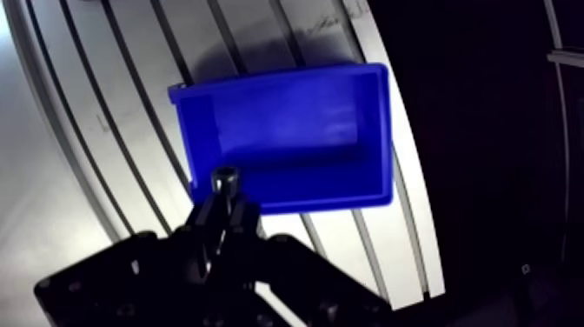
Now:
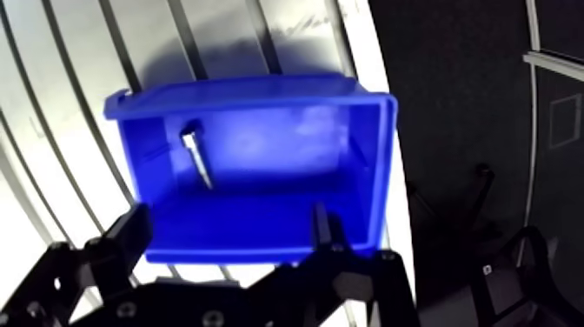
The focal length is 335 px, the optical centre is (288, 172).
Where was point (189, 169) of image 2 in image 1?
[234, 146]
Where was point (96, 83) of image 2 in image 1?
[155, 81]
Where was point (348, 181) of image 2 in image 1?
[366, 150]
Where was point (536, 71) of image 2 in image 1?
[561, 70]
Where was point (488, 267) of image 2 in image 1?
[527, 266]
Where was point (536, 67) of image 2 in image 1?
[561, 65]
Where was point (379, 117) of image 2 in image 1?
[377, 83]
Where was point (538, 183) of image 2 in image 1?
[574, 184]
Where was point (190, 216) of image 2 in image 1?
hidden
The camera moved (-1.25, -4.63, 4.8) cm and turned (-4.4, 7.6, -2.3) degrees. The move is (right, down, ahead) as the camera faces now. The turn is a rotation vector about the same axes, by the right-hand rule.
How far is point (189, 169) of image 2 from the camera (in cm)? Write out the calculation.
Same point in image 1: (234, 146)
Lens distortion: small
With the camera's turn undone = (234, 146) rotated by (4.4, -7.6, 2.3) degrees = (188, 116)
Disparity in y = 116 - 169 = -53 px
Pixels from centre = 116 - 172 = -56 px
Depth = (focal length * move down - pixels from centre * move ahead) / disparity = (335 * (-4.63) - (-56) * 4.8) / (-53) = (-1551.05 - (-268.8)) / (-53) = -1282.25 / (-53) = 24.2 cm
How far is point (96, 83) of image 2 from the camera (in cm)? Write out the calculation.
Same point in image 1: (155, 81)
Lens distortion: too large to triangulate
Depth by eye ~ 21.6 cm
